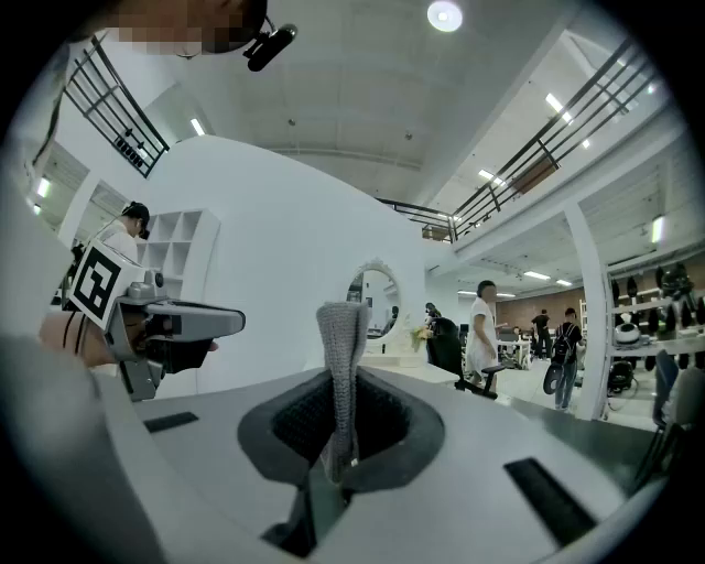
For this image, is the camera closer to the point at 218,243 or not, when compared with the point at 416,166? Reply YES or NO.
YES
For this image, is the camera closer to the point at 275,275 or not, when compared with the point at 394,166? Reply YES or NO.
YES
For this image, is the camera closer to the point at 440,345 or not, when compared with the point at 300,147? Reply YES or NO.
YES
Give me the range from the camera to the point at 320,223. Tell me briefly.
Maybe 1.5 meters.
